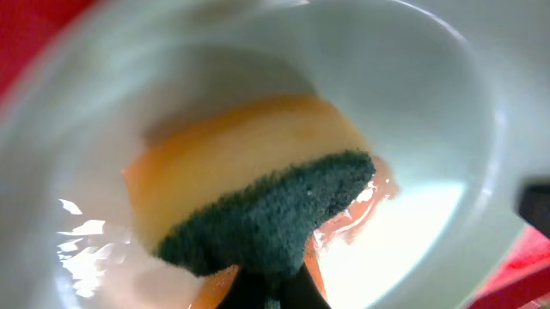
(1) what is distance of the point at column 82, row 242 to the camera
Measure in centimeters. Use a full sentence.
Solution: The distance from the camera to the point at column 82, row 242 is 8.3 centimeters.
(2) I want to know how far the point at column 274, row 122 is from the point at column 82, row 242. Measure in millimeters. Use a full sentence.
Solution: The distance from the point at column 274, row 122 to the point at column 82, row 242 is 68 millimeters.
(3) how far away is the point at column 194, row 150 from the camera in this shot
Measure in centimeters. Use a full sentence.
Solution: The depth of the point at column 194, row 150 is 7.6 centimeters.
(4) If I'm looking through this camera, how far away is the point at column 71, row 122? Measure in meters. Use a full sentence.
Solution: The range from the camera to the point at column 71, row 122 is 0.068 meters.
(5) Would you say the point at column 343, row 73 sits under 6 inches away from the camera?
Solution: Yes
